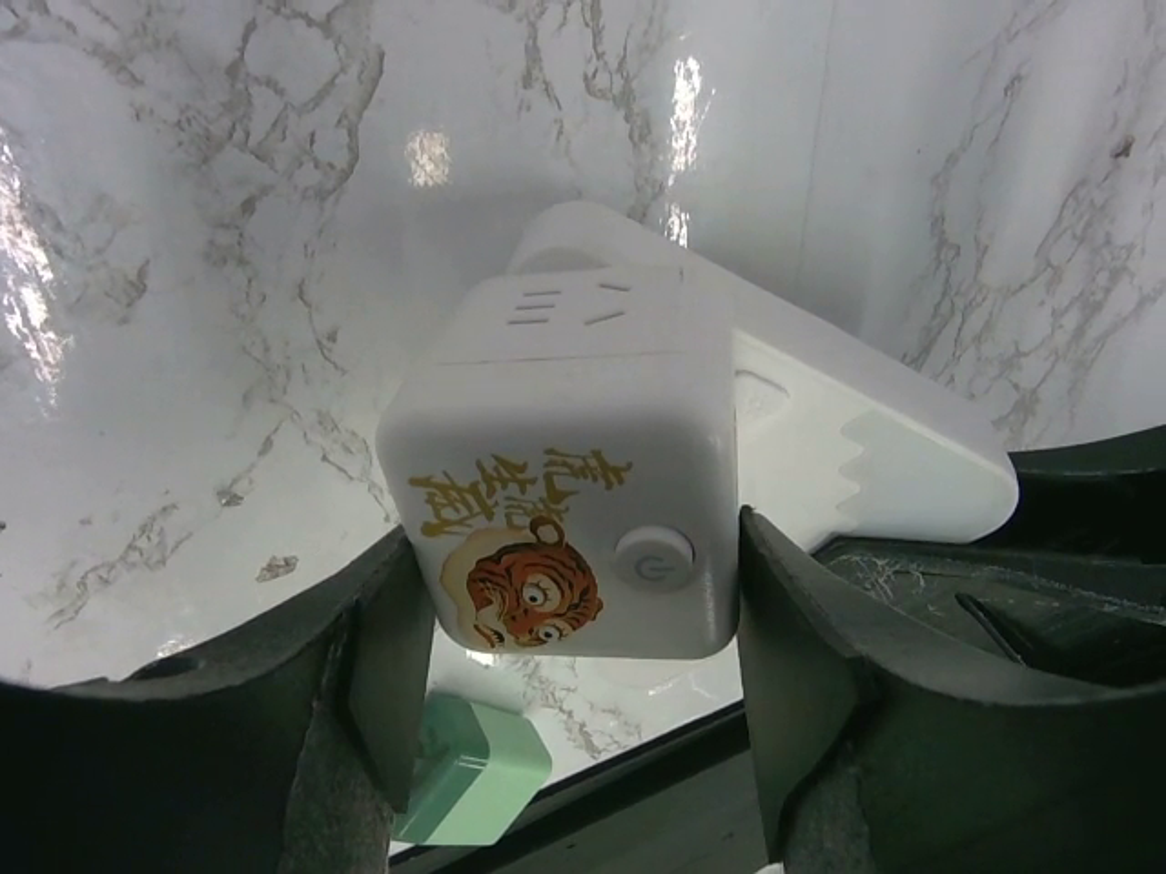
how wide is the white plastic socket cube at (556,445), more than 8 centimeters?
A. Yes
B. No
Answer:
B.
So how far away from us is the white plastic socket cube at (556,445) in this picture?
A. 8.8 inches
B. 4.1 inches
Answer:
B.
